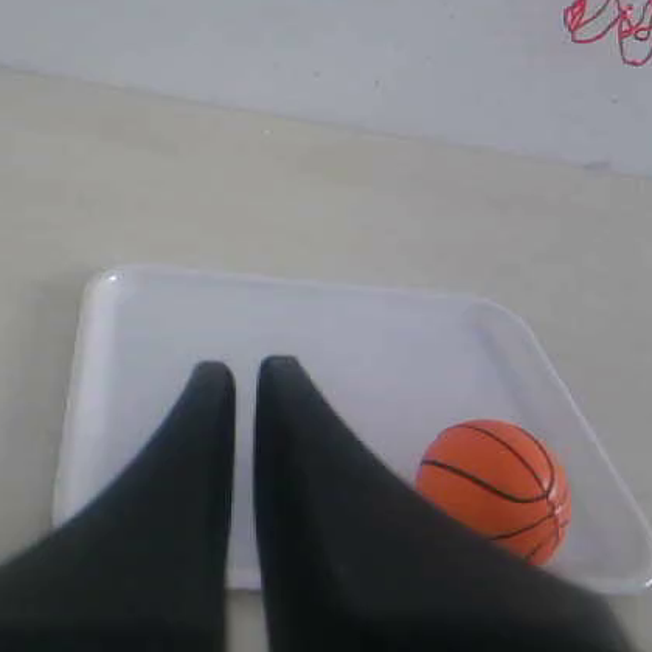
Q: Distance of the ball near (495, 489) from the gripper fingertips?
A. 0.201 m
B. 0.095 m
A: A.
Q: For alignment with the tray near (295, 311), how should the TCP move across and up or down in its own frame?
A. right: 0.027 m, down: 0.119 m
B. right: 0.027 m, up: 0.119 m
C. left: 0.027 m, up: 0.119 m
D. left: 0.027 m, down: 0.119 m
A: A.
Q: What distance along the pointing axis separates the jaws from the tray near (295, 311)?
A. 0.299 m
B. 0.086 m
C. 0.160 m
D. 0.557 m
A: A.
